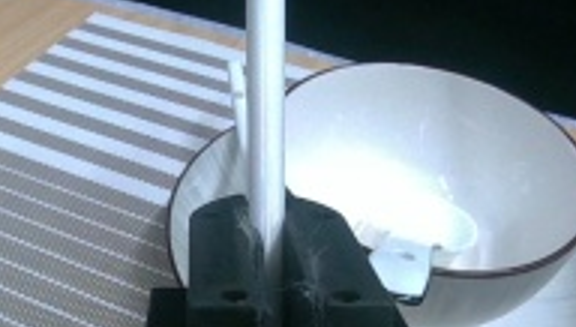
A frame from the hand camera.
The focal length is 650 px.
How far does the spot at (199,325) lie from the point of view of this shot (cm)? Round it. Looks like 8 cm.
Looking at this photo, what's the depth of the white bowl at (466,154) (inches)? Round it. It's 11 in away.
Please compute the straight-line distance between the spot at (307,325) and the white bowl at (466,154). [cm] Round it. My estimate is 21 cm.
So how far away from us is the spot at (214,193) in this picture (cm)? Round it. It's 29 cm away.
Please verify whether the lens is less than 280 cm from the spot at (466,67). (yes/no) yes
